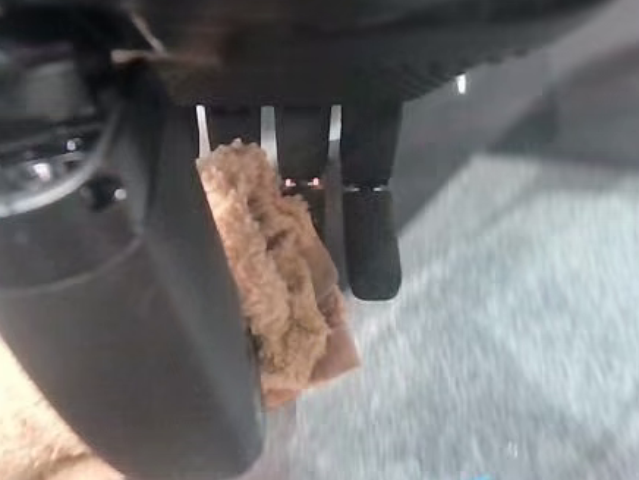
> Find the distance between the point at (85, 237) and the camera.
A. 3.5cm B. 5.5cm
B
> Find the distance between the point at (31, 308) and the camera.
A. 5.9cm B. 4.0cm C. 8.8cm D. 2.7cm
A
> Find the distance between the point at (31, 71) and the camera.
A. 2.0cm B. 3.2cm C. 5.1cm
C
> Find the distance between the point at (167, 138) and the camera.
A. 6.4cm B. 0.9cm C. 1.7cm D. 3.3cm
A
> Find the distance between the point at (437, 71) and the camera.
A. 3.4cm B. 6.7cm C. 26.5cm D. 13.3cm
B
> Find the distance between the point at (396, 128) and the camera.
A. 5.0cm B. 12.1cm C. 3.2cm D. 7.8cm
B
